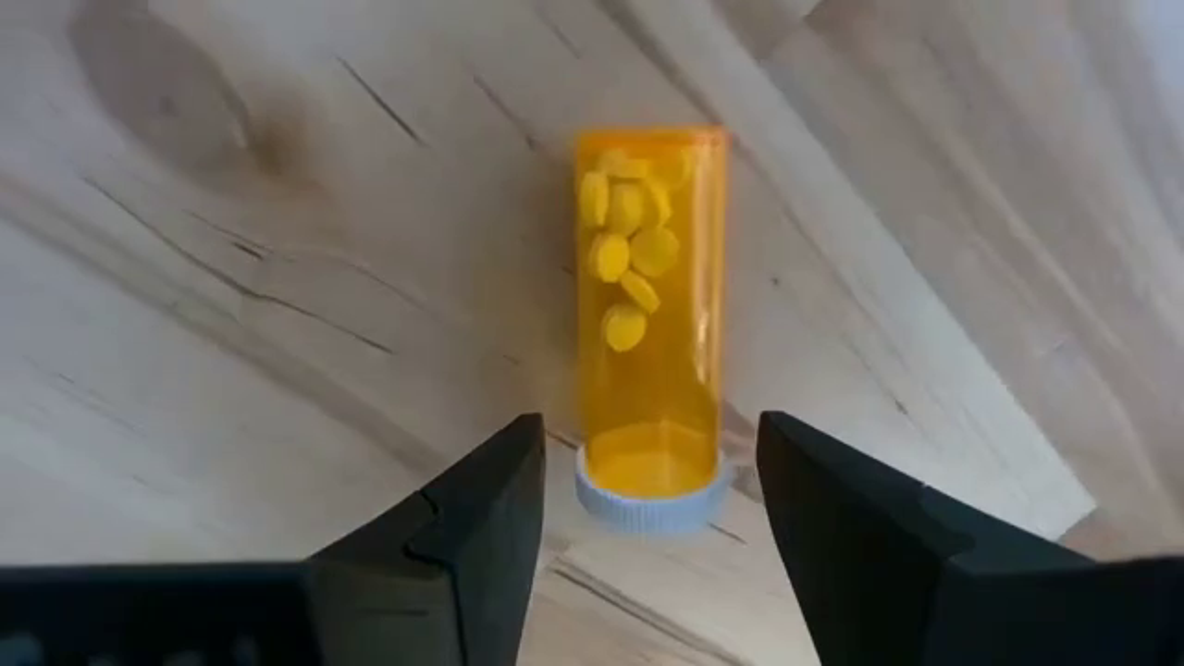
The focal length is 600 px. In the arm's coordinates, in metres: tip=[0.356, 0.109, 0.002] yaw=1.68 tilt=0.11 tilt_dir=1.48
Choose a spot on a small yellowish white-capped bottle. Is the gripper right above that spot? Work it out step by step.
Small yellowish white-capped bottle: at (652, 478)
Going straight down, the gripper lands at: (659, 435)
Error right in the image ≈ -0.002 m
Error up in the image ≈ -0.005 m
Image right, in the arm's axes = (cos(yaw), sin(yaw)) = (cos(1.68), sin(1.68)) = (-0.109, 0.994)
Image up, in the arm's axes = (-sin(yaw), cos(yaw)) = (-0.994, -0.109)
Move = error right × image right + error up × image up = -0.002 × (-0.109, 0.994) + (-0.005) × (-0.994, -0.109) = (0.005, -0.001) m
Target = tip + move = (0.356, 0.109) + (0.005, -0.001) = (0.361, 0.108) m
Length of the move = √(0.005² + (-0.001)²) = 0.005 m
Lined up (within 0.02 m)? 0.005 < 0.02, so yes
